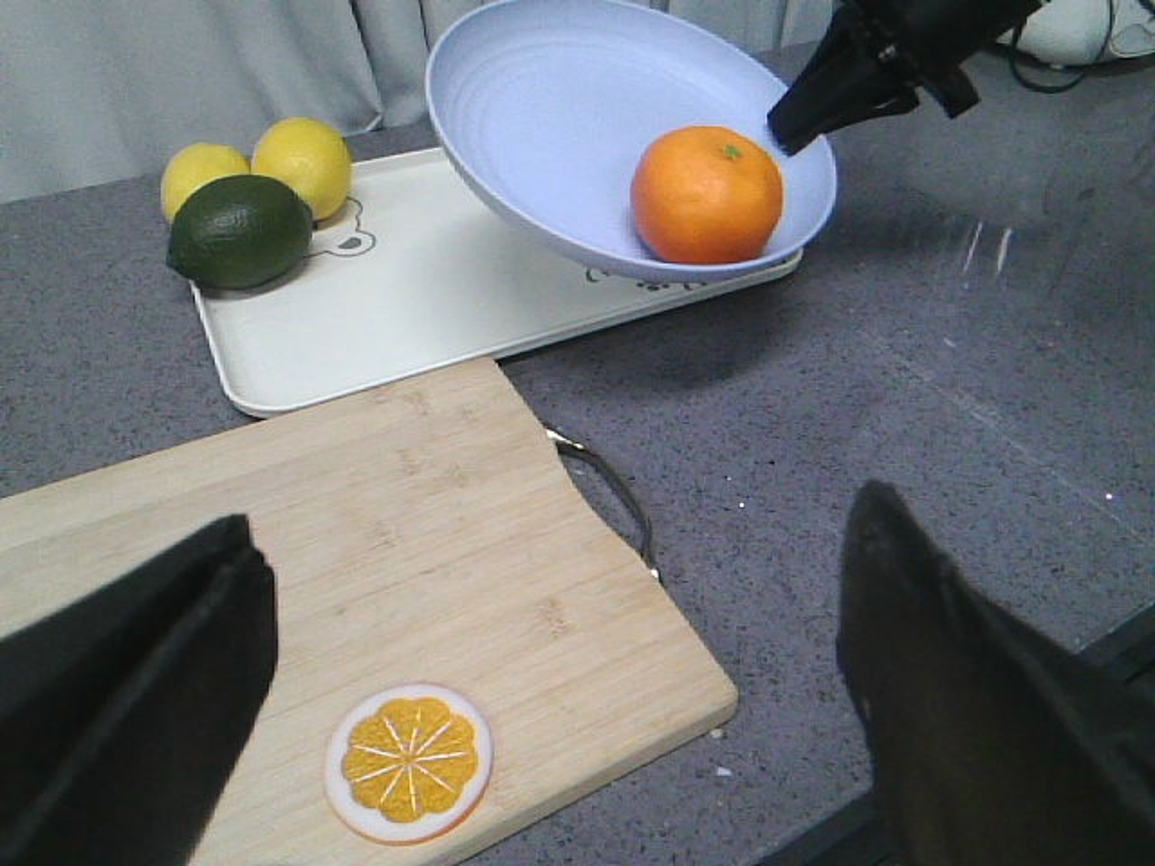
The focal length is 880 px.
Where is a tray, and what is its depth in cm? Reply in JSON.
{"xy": [417, 287], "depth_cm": 57.4}
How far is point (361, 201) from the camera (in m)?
0.662
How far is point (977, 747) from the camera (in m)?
0.078
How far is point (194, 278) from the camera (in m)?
0.545
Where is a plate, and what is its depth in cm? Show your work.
Location: (542, 127)
Edge pixels: (432, 61), (828, 219)
Apparent size = √((828 − 432)² + (219 − 61)²) = 426 px
Actual size ≈ 22.0 cm
Distance = focal length × actual size / apparent size = 880 × 22.0 / 426 = 45.4 cm
